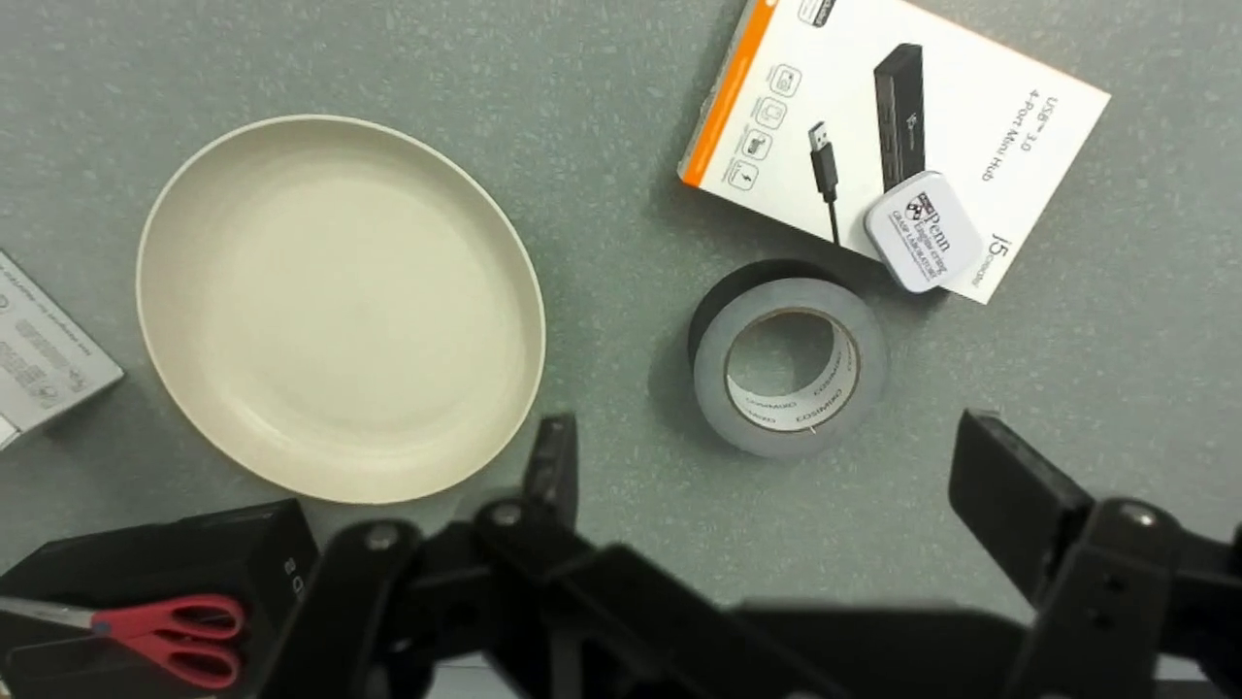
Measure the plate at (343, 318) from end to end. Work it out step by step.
Actual span ≈ 25.2 cm
Edge pixels: (170, 181), (511, 437)
Span in the image = √((511 - 170)² + (437 - 181)²) = 426 px
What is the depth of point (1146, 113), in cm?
41.6
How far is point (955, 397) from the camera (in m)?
0.485
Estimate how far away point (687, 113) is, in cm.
42.2
